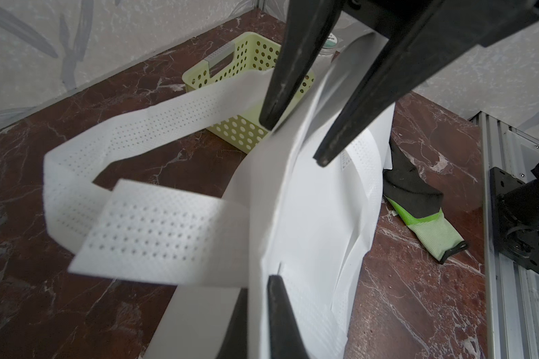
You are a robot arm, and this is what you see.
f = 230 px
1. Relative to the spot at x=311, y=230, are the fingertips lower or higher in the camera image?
lower
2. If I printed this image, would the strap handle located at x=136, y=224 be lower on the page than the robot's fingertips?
no
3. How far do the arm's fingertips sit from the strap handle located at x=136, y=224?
5.7 cm
